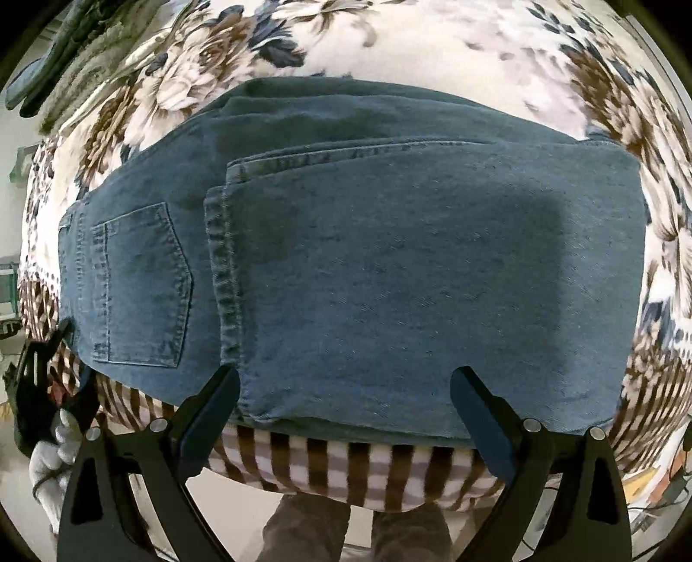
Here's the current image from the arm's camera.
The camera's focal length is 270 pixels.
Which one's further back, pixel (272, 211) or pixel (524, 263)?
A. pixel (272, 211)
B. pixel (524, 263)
A. pixel (272, 211)
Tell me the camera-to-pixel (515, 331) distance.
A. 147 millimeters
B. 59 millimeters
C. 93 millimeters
A. 147 millimeters
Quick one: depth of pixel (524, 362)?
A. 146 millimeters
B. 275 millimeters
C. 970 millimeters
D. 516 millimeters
A. 146 millimeters
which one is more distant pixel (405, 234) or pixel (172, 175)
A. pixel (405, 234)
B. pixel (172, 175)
B. pixel (172, 175)
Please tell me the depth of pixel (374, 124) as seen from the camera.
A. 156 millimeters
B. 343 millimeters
A. 156 millimeters
